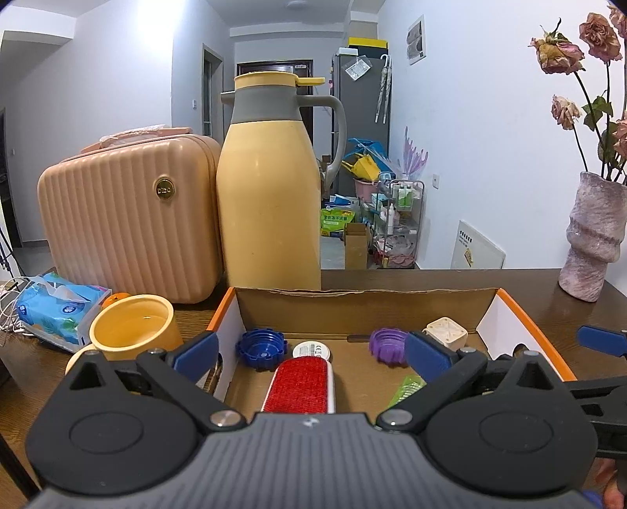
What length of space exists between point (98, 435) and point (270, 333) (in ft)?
0.936

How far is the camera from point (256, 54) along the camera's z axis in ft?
11.877

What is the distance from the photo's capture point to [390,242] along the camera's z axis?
204.7 cm

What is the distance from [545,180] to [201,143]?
1012 mm

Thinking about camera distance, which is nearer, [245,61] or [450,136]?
[450,136]

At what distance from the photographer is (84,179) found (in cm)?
29.6

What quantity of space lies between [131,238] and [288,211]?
8.46 inches

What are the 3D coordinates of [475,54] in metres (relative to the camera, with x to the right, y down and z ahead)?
(0.780, -0.989, 0.977)

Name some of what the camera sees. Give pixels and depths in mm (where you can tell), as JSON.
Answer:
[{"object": "yellow thermos jug", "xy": [270, 188], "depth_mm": 329}, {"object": "open cardboard box", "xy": [365, 303], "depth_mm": 325}, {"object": "peach case", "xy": [129, 219], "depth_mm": 326}, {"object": "red lint brush", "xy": [300, 381], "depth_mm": 230}, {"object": "yellow mug", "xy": [133, 327], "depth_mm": 282}, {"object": "tissue pack", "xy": [59, 309]}]

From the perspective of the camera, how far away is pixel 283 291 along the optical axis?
1.055 feet

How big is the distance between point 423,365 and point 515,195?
3.684ft

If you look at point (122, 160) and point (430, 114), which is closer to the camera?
point (122, 160)

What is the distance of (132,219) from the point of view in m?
0.327

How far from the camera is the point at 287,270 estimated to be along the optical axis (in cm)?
37.6

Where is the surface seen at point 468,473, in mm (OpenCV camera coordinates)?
(29, 40, 38)

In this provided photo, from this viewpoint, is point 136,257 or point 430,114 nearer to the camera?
point 136,257

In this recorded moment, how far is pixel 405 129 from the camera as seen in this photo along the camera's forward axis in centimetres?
215.4

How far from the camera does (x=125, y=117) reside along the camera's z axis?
2064mm
